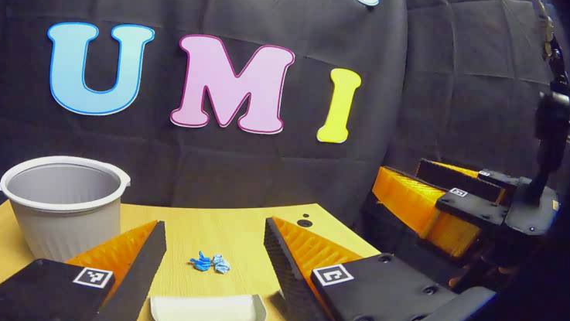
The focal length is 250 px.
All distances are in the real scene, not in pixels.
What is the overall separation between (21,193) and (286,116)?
0.723 meters

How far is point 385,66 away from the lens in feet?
2.945

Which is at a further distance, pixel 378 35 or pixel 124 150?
pixel 378 35

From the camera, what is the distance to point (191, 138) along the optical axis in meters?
0.652

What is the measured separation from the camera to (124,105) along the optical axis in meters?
0.534

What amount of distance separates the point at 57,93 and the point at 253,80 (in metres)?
0.574

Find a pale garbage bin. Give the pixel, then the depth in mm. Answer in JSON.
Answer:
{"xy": [63, 207], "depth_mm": 207}

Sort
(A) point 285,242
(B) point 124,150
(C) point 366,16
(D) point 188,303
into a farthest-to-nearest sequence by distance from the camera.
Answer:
(C) point 366,16, (B) point 124,150, (D) point 188,303, (A) point 285,242

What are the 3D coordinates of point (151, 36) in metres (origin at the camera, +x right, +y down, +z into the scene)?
(-0.337, -0.371, 0.505)

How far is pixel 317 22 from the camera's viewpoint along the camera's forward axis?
0.704m

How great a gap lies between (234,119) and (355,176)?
0.569 metres

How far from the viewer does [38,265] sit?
0.051 m

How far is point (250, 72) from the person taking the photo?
0.666m

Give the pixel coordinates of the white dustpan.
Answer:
(208,318)

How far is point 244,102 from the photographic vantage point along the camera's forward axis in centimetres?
69.1

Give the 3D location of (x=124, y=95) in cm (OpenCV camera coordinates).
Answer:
(-41.5, -18.6, 52.4)

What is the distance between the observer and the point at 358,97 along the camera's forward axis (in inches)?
34.37

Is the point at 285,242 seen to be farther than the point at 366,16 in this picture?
No

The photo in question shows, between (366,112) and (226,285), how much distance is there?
2.614 ft
